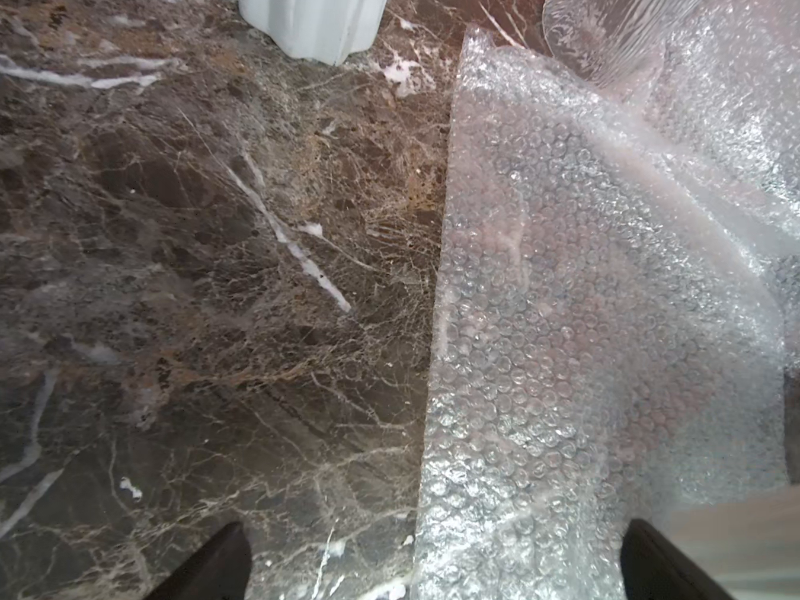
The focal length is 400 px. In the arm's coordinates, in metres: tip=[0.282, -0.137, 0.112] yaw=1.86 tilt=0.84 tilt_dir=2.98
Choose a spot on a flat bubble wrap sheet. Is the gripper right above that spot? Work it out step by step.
Flat bubble wrap sheet: pixel (582, 371)
Spot straight below the gripper: (339, 489)
Offset right in the picture ≈ 0.151 m
Offset up in the picture ≈ 0.058 m
Picture right, in the arm's axes = (cos(yaw), sin(yaw)) = (cos(1.86), sin(1.86)) = (-0.285, 0.958)
Picture up, in the arm's axes = (-sin(yaw), cos(yaw)) = (-0.958, -0.285)
Move = offset right × picture right + offset up × picture up = 0.151 × (-0.285, 0.958) + 0.058 × (-0.958, -0.285) = (-0.099, 0.128) m
New position = tip + move = (0.282, -0.137) + (-0.099, 0.128) = (0.183, -0.009) m
Length of the move = √((-0.099)² + 0.128²) = 0.162 m
Lined up (within 0.02 m)? 0.162 ≥ 0.02, so no
